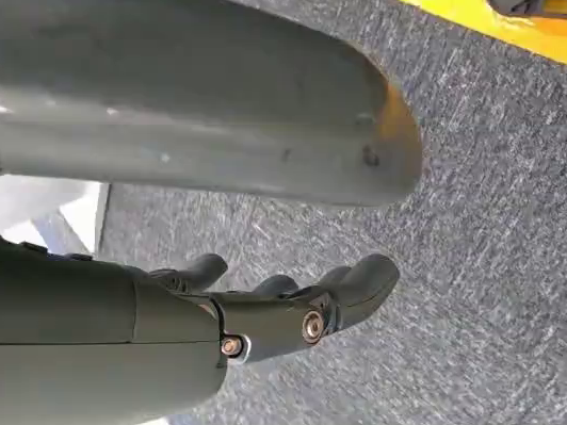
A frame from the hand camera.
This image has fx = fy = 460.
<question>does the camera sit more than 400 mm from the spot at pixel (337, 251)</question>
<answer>yes</answer>
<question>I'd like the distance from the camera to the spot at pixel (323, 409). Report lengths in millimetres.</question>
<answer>814 mm</answer>
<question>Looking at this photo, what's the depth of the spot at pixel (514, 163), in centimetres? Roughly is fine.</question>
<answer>55 cm</answer>
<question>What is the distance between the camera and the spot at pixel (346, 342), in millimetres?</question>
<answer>756 mm</answer>
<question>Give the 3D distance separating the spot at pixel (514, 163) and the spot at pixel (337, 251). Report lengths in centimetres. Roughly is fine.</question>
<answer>29 cm</answer>
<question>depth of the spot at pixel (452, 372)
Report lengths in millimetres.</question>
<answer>636 mm</answer>
